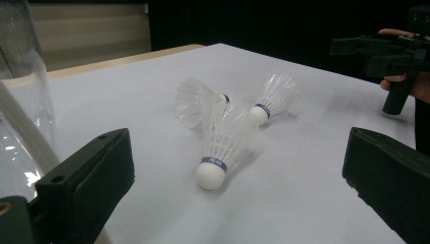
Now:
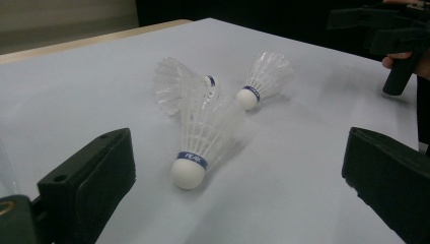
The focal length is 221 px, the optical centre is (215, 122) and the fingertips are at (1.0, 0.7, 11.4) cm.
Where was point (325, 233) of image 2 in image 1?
[332, 231]
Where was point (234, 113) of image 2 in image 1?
[250, 125]
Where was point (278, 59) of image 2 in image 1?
[286, 81]
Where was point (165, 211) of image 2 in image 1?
[191, 208]
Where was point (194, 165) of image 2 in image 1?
[217, 168]
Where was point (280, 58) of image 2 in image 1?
[288, 80]
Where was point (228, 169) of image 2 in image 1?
[244, 174]
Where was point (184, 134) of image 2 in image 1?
[206, 142]
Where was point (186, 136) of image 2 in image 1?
[208, 144]
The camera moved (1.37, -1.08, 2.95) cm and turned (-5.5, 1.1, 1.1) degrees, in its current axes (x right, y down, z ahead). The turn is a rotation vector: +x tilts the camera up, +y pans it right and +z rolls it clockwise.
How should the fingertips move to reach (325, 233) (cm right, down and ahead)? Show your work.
Same point in image 1: (332, 231)
Lens distortion: small
Without the rotation = (332, 231) rotated by (5.5, -1.1, -1.1) degrees = (324, 203)
Parallax in y = 203 − 233 = -30 px
Pixels from centre = 203 − 122 = 81 px
Depth = (focal length × move down − pixels from centre × move ahead) / parallax = (221 × (-1.08) − 81 × 2.95) / (-30) = (-238.68 − 238.95) / (-30) = -477.63 / (-30) = 15.9 cm
Right of the camera = (x − centre x) × depth / focal length = (325 − 215) × 15.9 / 221 = 7.9 cm
Down from the camera = (y − centre y) × depth / focal length = (233 − 122) × 15.9 / 221 = 8.0 cm
Offset = (right, down, depth) − fingertips = (7.9, 8.0, 15.9) − (1.0, 0.7, 11.4) = (6.9, 7.3, 4.5) cm
Between the fingers? no
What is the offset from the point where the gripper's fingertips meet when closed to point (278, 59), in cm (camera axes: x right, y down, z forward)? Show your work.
Same point in image 1: (286, 81)
Lens distortion: small
Without the rotation = (286, 81) rotated by (5.5, -1.1, -1.1) degrees = (282, 58)
Parallax in x = 282 − 278 = 4 px, too small to triangulate
Depth ≈ 27.4 cm
Right of the camera = (x − centre x) × depth / focal length = (278 − 215) × 27.4 / 221 = 7.8 cm
Down from the camera = (y − centre y) × depth / focal length = (59 − 122) × 27.4 / 221 = -7.8 cm
Offset = (right, down, depth) − fingertips = (7.8, -7.8, 27.4) − (1.0, 0.7, 11.4) = (6.8, -8.5, 16.0) cm
Between the fingers? no
